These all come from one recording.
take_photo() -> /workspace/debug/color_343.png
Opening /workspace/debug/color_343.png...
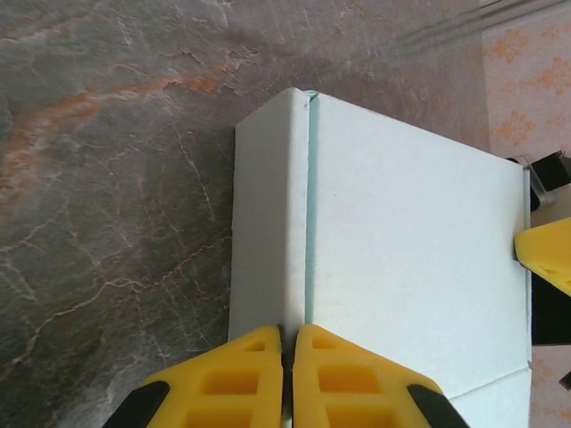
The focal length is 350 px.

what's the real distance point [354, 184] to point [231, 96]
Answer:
about 2.3 in
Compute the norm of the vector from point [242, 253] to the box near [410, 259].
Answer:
about 2.3 in
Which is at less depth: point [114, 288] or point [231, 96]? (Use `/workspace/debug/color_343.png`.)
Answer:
point [114, 288]
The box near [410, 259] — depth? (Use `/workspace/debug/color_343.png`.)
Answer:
about 4.8 in
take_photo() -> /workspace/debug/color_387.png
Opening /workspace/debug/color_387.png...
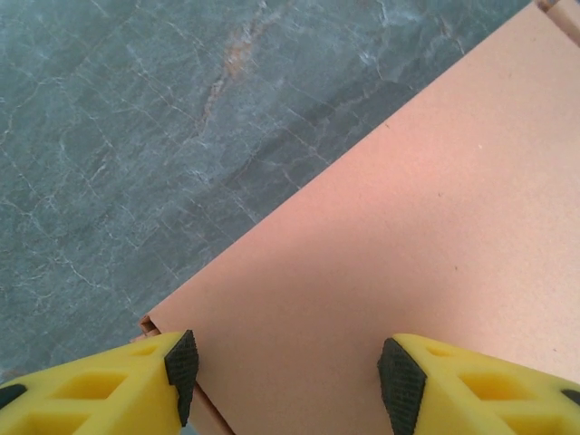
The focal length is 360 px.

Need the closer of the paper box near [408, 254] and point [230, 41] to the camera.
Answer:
the paper box near [408, 254]
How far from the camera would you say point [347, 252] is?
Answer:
about 3.9 in
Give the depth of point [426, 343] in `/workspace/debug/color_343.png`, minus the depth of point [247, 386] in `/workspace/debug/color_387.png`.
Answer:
1.1 in
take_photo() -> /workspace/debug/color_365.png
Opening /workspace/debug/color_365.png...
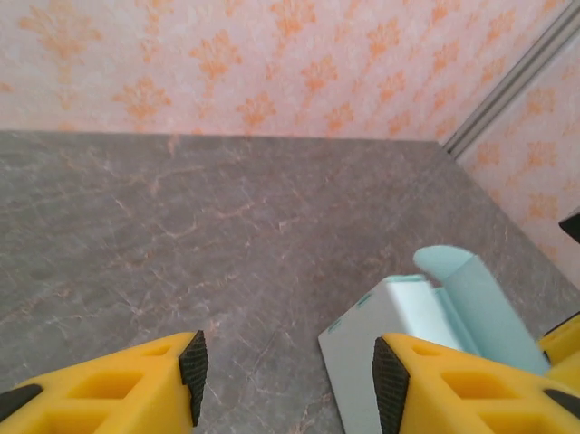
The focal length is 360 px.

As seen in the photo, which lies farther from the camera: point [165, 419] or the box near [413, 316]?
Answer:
the box near [413, 316]
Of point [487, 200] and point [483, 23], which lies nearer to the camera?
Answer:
point [483, 23]
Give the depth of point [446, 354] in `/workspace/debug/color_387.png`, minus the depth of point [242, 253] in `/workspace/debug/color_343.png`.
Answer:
-1.7 in
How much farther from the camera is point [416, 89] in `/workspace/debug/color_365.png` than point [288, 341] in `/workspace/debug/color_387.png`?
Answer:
18.9 in
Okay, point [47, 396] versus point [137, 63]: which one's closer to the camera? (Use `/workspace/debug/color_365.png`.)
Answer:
point [47, 396]
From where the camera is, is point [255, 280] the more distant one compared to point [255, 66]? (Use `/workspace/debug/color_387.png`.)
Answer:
no
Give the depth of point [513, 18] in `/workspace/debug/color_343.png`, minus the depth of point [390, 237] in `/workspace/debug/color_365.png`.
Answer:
5.1 in
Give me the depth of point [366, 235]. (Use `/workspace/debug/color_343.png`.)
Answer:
about 4.3 in
